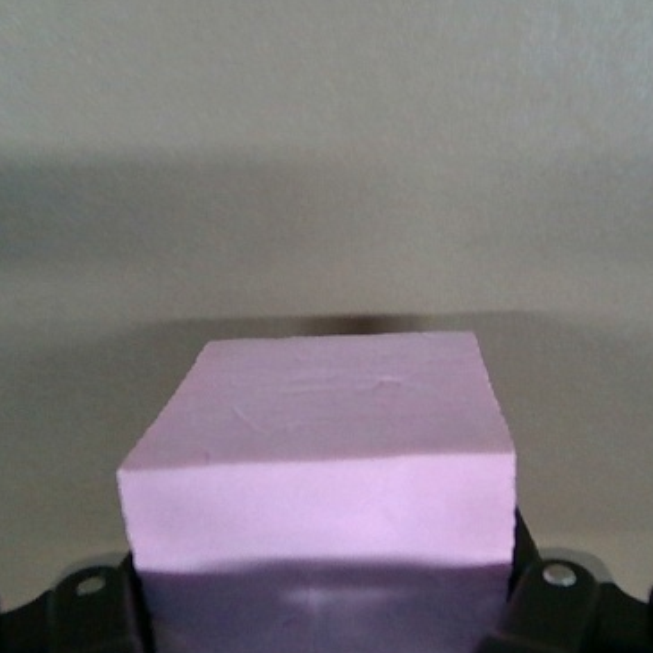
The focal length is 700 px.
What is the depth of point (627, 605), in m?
0.111
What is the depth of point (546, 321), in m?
0.203
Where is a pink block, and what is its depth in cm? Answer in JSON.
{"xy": [317, 492], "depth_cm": 10.9}
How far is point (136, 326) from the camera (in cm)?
20.2
